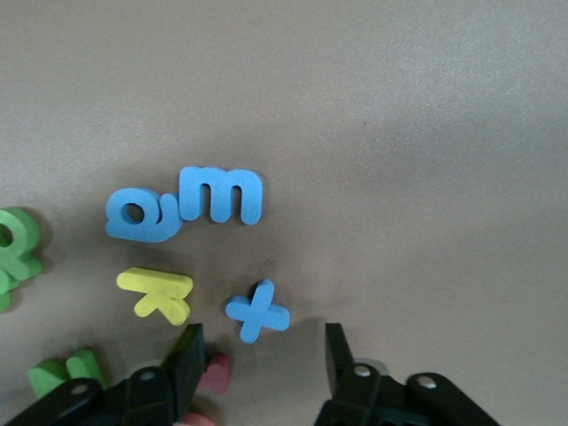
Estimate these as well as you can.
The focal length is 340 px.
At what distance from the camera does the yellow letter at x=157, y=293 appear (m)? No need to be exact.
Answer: 0.16
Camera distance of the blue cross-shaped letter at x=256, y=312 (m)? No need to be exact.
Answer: 0.16
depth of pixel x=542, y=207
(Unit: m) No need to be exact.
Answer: 0.15
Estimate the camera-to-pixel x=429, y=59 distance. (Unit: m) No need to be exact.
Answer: 0.15
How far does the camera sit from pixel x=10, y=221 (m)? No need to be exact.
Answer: 0.16
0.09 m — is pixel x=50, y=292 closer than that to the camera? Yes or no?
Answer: no
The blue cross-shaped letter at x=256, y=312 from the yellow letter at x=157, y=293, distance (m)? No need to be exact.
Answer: 0.05
